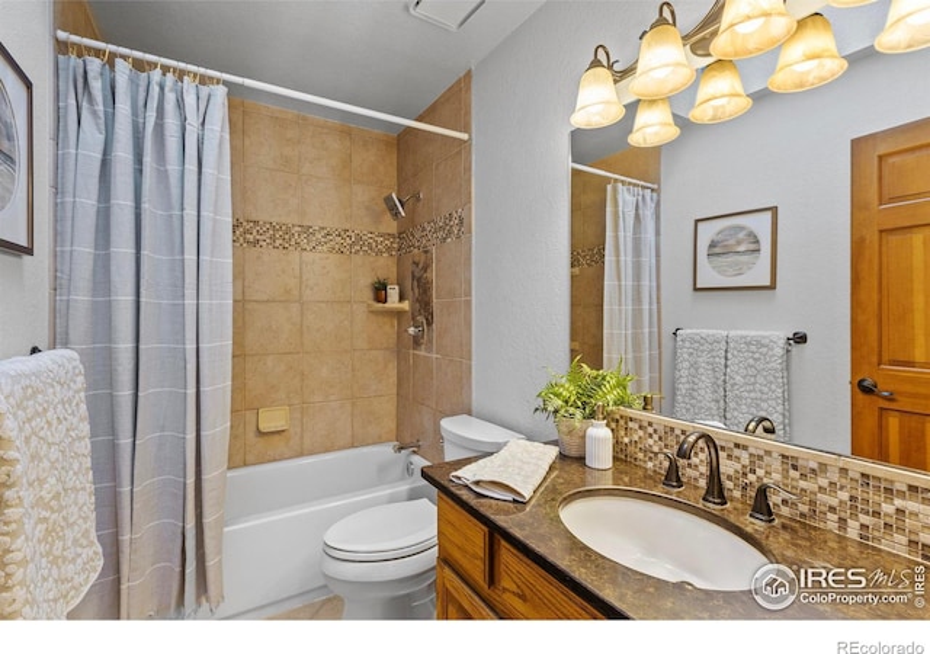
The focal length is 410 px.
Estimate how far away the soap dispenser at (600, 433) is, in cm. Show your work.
Edge pixels: (600, 403), (600, 471)
Real size ≈ 18.5 cm
Size in pixels = 471 − 403 = 68 px
Depth = focal length × real size / size in pixels = 410 × 18.5 / 68 = 111.5 cm
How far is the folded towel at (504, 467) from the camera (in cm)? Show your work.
Edge pixels: (451, 472), (537, 490)
Real size ≈ 22.2 cm
Size in pixels = √((537 − 451)² + (490 − 472)²) = 88 px
Depth = focal length × real size / size in pixels = 410 × 22.2 / 88 = 103.4 cm
